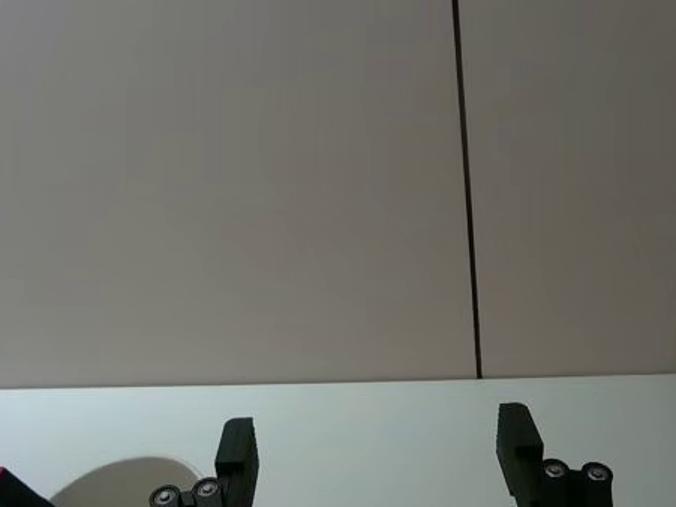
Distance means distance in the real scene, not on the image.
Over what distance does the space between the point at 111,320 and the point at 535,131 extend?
40.9cm

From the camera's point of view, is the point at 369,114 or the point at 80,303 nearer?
the point at 369,114

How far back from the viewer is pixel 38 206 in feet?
1.709

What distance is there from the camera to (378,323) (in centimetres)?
51.1

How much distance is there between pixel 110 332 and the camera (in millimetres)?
566

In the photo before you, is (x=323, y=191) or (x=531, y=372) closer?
(x=323, y=191)

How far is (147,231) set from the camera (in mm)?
513

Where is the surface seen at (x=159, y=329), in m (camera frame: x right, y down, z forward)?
(-0.165, 0.070, 0.555)

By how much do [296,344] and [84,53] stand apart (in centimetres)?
29.2

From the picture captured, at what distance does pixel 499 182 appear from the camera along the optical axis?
1.441 feet

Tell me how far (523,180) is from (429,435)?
0.693ft

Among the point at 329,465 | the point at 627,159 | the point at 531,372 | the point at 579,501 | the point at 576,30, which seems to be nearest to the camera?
the point at 579,501

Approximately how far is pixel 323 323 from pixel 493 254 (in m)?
0.160

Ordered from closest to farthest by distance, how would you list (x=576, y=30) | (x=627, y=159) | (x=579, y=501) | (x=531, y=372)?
(x=579, y=501), (x=576, y=30), (x=627, y=159), (x=531, y=372)

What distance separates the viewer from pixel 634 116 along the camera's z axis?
0.400 m

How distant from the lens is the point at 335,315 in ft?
1.691

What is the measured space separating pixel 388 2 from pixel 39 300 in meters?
0.416

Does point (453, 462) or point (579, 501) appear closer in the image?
point (579, 501)

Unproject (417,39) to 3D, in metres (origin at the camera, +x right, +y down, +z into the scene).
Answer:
(0.055, -0.149, 0.408)

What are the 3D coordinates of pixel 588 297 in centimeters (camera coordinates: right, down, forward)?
(20.1, 3.6, 46.5)

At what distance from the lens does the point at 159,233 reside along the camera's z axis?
20.15 inches

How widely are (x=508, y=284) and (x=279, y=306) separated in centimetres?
19.7

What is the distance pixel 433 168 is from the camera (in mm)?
445
